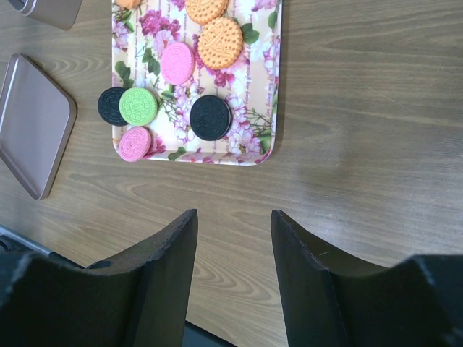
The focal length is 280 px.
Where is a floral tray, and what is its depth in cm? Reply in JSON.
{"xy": [143, 29], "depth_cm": 33.4}
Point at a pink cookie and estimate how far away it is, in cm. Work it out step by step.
Position in the image: (177, 61)
Edges: (177, 42), (177, 84)
Span in the image = 84 - 42 = 42 px
Actual span ≈ 4.4 cm
Distance = focal length · actual span / span in the image = 280 · 4.4 / 42 = 29.3 cm
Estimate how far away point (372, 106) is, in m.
0.232
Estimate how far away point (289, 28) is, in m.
0.258
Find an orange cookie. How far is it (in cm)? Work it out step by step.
Position in the image: (221, 39)
Edges: (220, 17), (220, 69)
Span in the image = 69 - 17 = 52 px
Actual span ≈ 4.9 cm
Distance = focal length · actual span / span in the image = 280 · 4.9 / 52 = 26.4 cm
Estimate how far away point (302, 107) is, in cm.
25.9
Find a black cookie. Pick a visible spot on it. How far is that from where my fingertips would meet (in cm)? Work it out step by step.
Where the fingertips would meet: at (232, 207), depth ≈ 14.9 cm
Black cookie: at (211, 118), depth ≈ 28.6 cm
Ahead = object depth - fingertip depth = 28.6 - 14.9 = 13.7 cm
Right of the fingertips ≈ -2.2 cm
Down from the fingertips ≈ -7.4 cm
Straight-line distance = √(ahead² + right² + down²) = √(13.7² + (-2.2)² + (-7.4)²) = 15.7 cm
